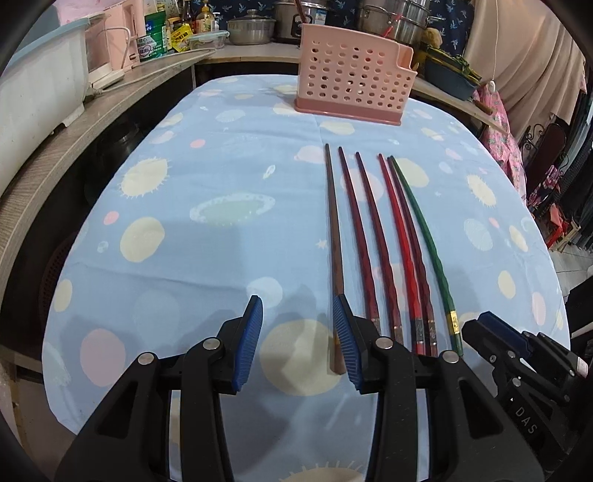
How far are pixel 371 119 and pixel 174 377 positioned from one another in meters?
0.391

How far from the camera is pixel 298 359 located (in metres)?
0.130

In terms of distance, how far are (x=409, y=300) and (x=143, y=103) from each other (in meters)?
0.603

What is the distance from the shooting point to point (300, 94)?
0.295 m

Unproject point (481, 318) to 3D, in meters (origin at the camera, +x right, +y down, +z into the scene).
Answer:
(0.150, 0.063, 0.133)

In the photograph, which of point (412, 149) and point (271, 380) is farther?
point (412, 149)

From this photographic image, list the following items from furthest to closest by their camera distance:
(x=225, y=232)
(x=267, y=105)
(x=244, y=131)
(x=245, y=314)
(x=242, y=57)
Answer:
(x=242, y=57) → (x=267, y=105) → (x=244, y=131) → (x=225, y=232) → (x=245, y=314)

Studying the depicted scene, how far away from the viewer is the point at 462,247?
19.2 centimetres

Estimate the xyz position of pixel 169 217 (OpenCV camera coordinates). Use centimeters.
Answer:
(-11.4, -2.1, 18.1)

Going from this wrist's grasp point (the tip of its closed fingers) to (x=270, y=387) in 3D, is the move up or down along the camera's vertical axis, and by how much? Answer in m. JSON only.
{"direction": "down", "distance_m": 0.055}

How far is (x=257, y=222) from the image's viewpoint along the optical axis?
18.6 centimetres

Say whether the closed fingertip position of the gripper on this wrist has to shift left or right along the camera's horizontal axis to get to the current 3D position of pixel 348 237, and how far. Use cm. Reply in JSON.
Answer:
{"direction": "right", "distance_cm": 4.3}

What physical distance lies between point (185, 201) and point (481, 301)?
297mm

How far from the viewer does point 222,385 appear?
0.063 meters

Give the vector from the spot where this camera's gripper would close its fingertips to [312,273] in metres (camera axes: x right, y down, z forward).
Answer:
(0.011, -0.011, 0.034)

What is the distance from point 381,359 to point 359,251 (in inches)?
4.52

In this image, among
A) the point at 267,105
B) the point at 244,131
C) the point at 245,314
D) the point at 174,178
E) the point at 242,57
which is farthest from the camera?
the point at 242,57

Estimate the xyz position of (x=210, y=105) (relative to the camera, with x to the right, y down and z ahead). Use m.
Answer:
(-0.148, -0.230, 0.317)

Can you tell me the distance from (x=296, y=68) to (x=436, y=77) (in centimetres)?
52.3

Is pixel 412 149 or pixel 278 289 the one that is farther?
pixel 412 149

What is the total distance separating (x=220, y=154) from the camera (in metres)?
0.235

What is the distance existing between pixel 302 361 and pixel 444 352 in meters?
0.089

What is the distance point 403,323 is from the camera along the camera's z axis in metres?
0.146

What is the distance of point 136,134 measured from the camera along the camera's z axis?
0.396 m

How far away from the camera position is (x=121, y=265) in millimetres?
149

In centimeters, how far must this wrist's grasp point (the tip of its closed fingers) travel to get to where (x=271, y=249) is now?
5.4

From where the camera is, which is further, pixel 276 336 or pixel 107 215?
pixel 107 215
